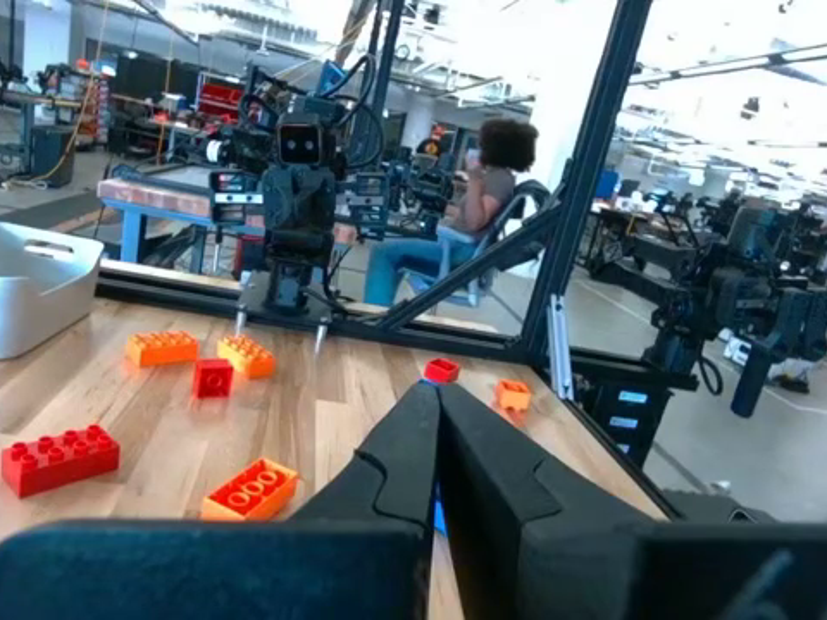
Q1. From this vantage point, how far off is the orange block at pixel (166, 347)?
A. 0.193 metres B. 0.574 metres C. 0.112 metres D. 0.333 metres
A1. B

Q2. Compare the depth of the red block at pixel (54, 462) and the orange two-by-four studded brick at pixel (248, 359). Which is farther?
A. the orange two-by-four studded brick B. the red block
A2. A

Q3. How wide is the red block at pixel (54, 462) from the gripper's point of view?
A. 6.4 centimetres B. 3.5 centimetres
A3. B

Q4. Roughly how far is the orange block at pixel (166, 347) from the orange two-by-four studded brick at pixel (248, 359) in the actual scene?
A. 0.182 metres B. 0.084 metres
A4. B

